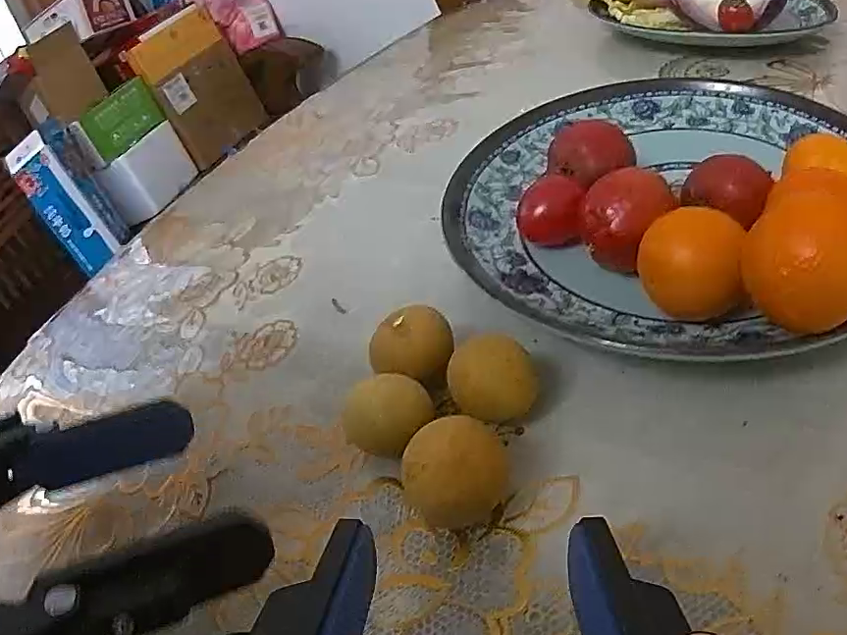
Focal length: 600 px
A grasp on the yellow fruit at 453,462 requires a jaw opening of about 2.5 cm.
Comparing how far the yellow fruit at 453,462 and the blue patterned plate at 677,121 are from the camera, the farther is the blue patterned plate.
